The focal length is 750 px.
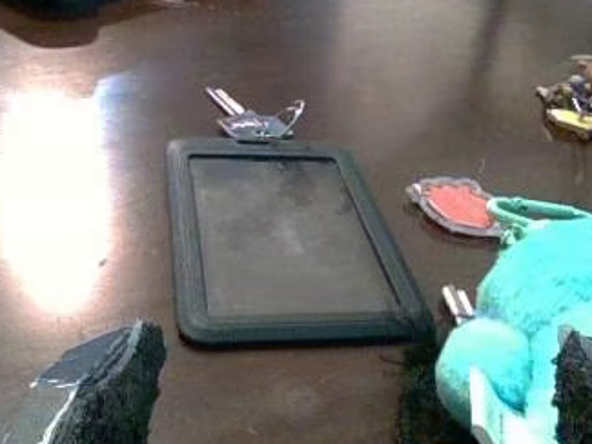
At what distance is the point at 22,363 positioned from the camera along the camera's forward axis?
0.555 feet

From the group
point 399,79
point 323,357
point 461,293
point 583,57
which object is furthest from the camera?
point 583,57

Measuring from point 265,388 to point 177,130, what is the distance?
13.7 centimetres

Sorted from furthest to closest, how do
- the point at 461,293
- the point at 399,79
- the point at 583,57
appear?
the point at 583,57
the point at 399,79
the point at 461,293

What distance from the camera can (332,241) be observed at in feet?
0.73

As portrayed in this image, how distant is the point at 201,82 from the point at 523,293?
0.20m

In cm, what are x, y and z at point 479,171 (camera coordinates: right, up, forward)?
(6.8, 1.9, 28.1)

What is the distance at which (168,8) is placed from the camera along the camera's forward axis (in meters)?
0.41

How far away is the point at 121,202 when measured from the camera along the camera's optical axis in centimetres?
23.3

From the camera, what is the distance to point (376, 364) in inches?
7.30

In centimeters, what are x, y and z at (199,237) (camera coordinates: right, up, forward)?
(-2.8, -0.4, 21.7)

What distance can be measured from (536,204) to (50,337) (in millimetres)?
162

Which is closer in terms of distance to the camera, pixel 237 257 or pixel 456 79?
pixel 237 257

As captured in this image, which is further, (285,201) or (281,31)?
(281,31)

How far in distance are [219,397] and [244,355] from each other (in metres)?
0.02

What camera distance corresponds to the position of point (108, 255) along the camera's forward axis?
209mm

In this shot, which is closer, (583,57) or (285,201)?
(285,201)

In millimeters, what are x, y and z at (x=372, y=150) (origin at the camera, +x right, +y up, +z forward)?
(29, 28, 285)

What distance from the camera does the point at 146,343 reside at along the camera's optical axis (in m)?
0.11

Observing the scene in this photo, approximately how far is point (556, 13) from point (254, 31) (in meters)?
0.22

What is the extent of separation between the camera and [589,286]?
6.11 inches

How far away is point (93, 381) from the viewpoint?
92 mm

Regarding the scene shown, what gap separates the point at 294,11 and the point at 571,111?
17.5 centimetres
